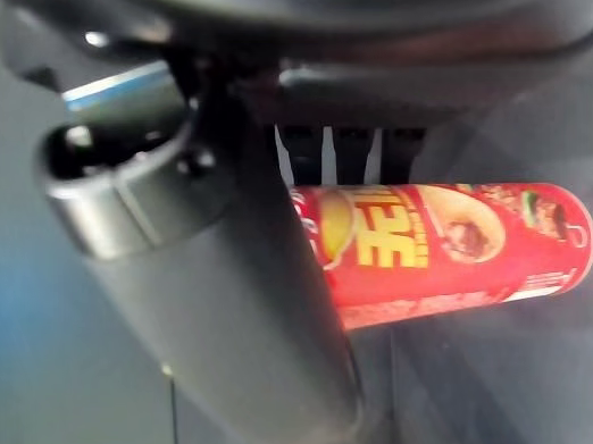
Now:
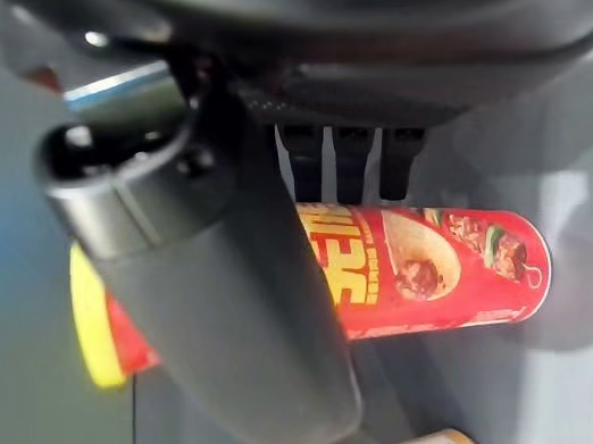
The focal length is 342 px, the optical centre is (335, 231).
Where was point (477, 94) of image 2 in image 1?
on the gripper
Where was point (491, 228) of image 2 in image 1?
moved
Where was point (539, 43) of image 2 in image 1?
on the gripper
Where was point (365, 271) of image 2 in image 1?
moved
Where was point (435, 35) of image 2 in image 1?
on the gripper
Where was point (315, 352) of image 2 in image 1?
on the gripper
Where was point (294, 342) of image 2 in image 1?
on the gripper
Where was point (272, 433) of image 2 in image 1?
on the gripper
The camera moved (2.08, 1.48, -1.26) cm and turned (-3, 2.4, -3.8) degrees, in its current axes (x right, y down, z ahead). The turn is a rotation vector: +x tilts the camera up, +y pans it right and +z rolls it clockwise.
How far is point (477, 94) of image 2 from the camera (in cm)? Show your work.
In image 1: it moves with the camera, so can't triangulate
Depth by eye ≈ 5.5 cm
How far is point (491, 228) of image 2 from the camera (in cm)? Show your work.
In image 1: it moved, so can't triangulate
Depth by eye ≈ 14.8 cm
